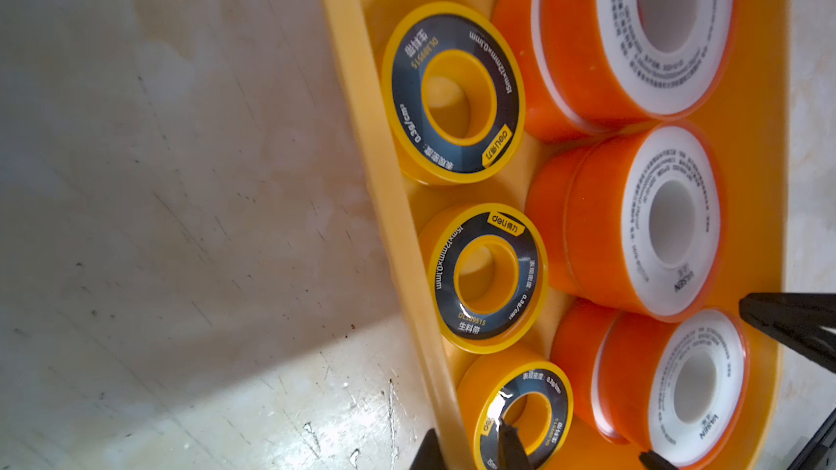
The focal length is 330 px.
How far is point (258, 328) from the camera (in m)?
0.108
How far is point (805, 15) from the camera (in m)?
0.255
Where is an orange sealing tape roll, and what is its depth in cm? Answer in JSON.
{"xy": [674, 381], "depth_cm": 14.3}
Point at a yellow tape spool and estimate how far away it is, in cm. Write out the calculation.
Position in the image: (480, 242)
Edge pixels: (473, 205), (504, 348)
Apparent span = √((504 - 473)² + (348 - 205)²) = 146 px
True span ≈ 5.6 cm
Distance from the camera = focal length · true span / apparent span = 330 · 5.6 / 146 = 12.7 cm
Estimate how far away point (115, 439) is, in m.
0.095
